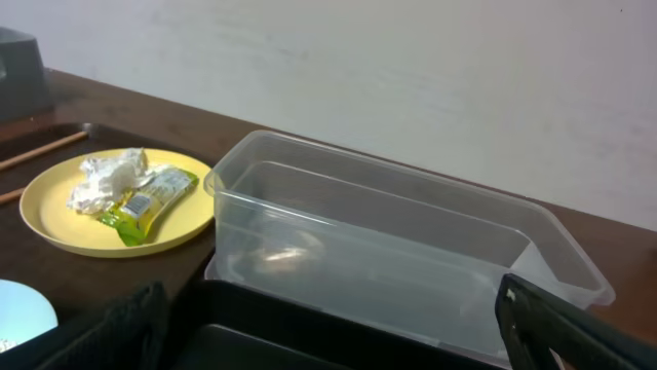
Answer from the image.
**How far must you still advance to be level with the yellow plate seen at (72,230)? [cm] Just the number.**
18.7

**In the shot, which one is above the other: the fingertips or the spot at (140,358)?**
the fingertips

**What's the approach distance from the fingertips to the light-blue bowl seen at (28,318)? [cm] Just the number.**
7.8

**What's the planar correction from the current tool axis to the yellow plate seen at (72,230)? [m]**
left: 0.236; down: 0.096

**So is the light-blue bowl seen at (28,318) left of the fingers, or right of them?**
left

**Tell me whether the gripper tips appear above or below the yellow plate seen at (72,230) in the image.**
below

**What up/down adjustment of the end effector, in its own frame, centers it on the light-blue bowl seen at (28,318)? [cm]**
down: 8.9

